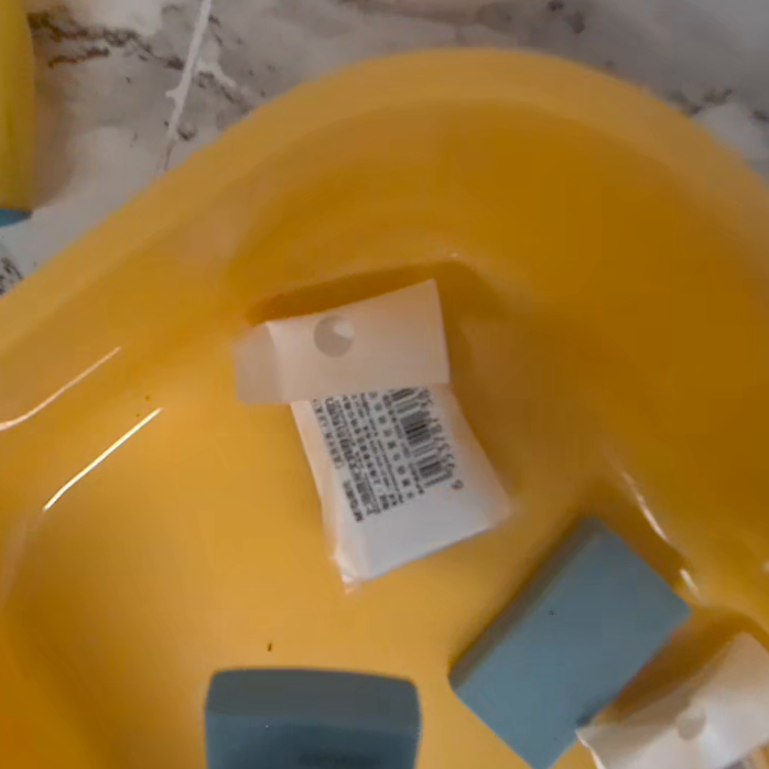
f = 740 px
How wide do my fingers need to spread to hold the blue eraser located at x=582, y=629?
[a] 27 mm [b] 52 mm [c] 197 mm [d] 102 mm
a
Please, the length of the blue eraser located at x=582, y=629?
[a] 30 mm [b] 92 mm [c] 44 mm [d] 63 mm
c
